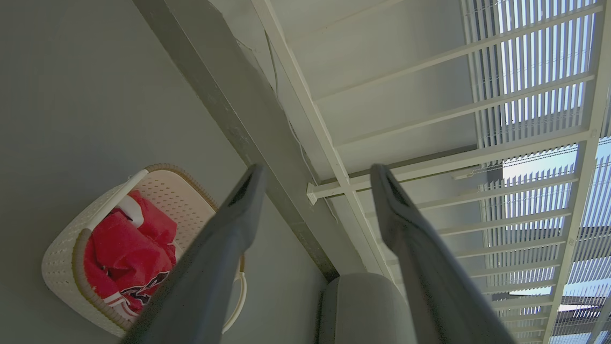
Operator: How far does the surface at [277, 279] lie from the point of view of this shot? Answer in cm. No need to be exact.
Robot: 90
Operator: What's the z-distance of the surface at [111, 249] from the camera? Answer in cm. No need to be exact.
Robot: 37
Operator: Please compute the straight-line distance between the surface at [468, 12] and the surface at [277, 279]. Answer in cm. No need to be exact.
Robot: 104
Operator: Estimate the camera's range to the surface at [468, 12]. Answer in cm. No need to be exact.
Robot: 75
